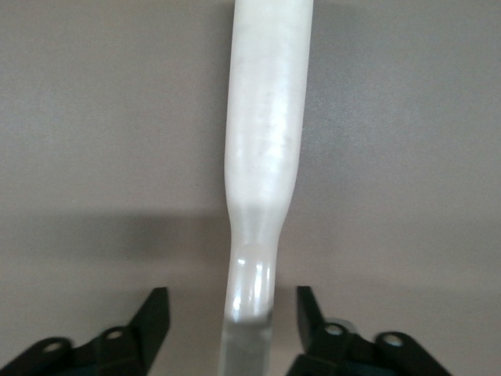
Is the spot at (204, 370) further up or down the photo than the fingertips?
Down
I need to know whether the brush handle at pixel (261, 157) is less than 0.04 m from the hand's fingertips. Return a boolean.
False
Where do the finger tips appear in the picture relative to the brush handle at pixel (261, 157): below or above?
Below
